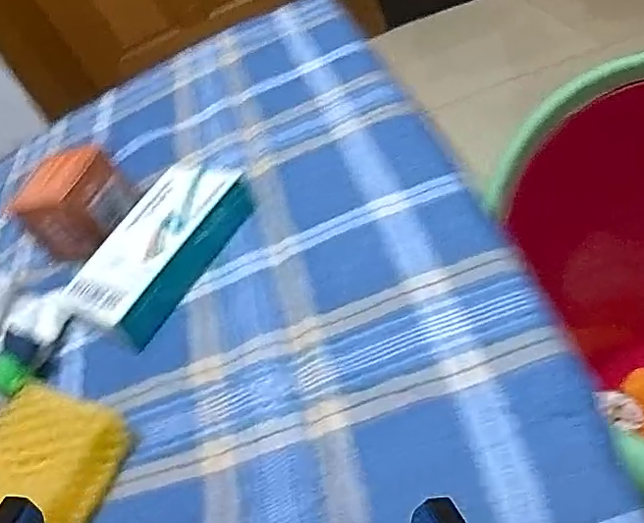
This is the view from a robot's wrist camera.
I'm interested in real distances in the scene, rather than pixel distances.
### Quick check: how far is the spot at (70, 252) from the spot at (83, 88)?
165.8cm

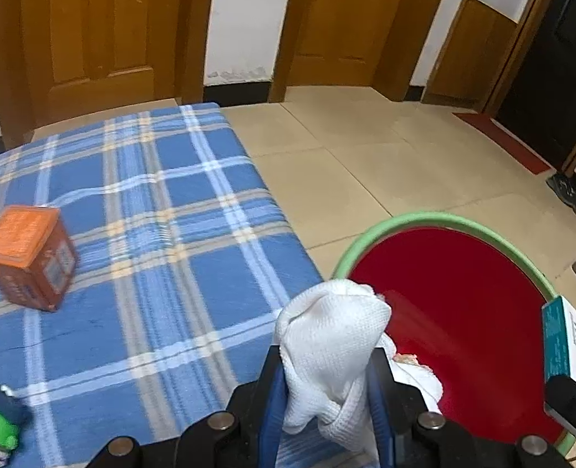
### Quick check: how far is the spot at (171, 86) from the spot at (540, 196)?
213.0cm

